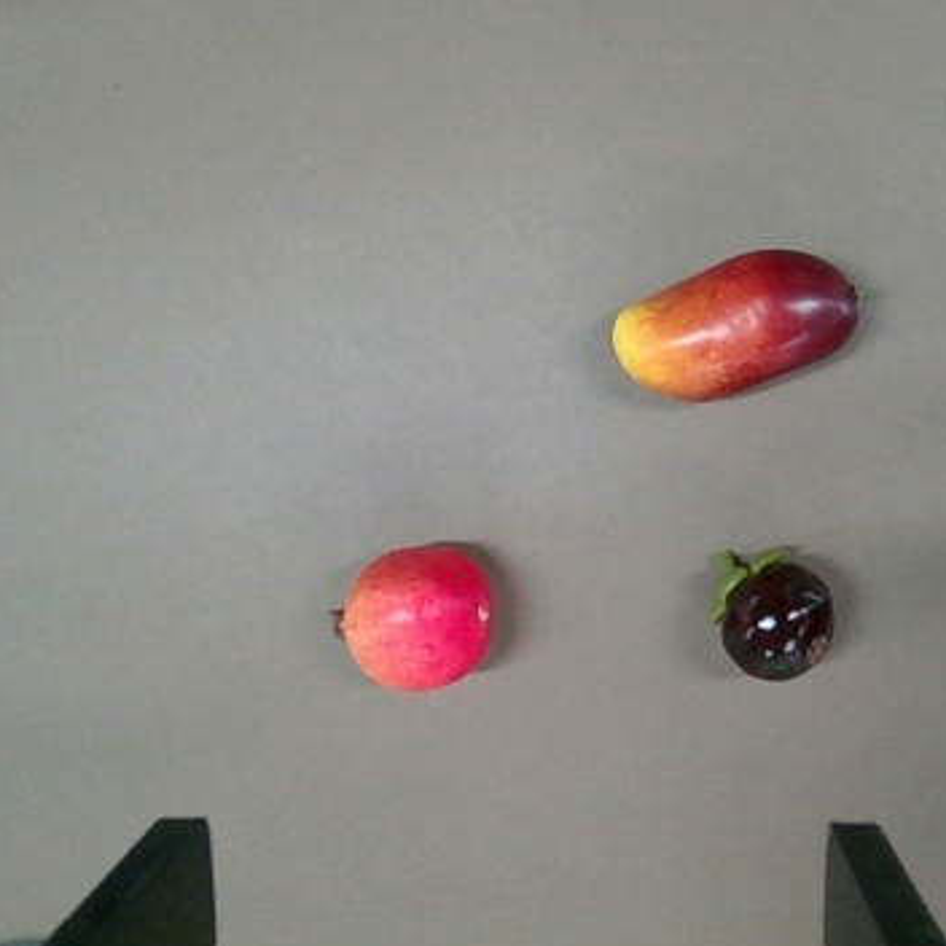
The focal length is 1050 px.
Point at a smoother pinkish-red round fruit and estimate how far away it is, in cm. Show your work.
Position in the image: (417, 616)
Opposite edges: (337, 618), (490, 618)
Apparent span = 490 − 337 = 153 px
Physical span ≈ 8.1 cm
Depth = focal length × physical span ÷ apparent span = 1050 × 8.1 ÷ 153 = 55.6 cm
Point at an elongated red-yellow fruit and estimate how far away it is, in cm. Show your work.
Position in the image: (756, 315)
Opposite edges: (628, 370), (846, 279)
Apparent span = √((846 − 628)² + (370 − 279)²) = 236 px
Physical span ≈ 11.6 cm
Depth = focal length × physical span ÷ apparent span = 1050 × 11.6 ÷ 236 = 51.6 cm
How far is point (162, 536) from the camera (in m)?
0.618
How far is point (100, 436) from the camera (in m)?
0.618
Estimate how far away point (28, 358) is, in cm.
61.9
